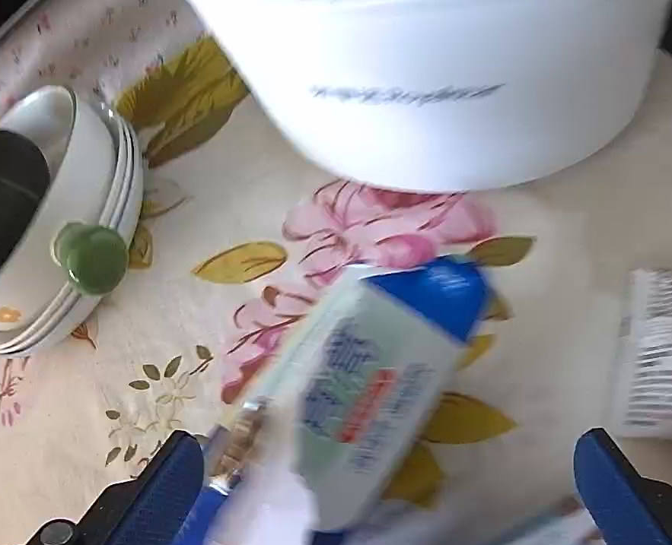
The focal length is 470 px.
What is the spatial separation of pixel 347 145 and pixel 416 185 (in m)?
0.04

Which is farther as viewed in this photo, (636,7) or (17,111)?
(17,111)

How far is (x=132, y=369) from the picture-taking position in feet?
0.77

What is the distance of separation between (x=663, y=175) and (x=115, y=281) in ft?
0.87

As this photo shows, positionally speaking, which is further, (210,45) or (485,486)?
(210,45)

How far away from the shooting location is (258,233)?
0.789 feet

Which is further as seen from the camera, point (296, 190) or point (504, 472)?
point (296, 190)

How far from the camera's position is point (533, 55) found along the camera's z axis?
13.8 centimetres

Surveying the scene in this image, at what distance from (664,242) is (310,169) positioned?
179 millimetres

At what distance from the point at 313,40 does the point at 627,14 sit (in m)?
0.11

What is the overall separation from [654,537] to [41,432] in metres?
0.31

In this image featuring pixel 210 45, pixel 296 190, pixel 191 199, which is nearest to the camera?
pixel 296 190

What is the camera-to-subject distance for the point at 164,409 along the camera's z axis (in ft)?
0.72

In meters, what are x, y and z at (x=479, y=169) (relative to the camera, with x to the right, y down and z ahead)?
(0.061, -0.045, 0.192)

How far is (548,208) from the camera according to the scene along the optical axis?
0.19 meters

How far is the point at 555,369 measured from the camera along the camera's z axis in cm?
16.6

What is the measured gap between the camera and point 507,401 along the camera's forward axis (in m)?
0.17

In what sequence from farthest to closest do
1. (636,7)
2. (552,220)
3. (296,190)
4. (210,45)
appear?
(210,45) → (296,190) → (552,220) → (636,7)

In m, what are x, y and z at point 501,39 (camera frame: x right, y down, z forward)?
(0.051, -0.077, 0.132)

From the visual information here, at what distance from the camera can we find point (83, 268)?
0.628ft

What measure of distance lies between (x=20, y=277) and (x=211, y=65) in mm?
204

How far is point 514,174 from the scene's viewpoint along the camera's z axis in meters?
0.19

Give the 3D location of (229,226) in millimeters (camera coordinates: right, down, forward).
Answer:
(-58, -25, 249)
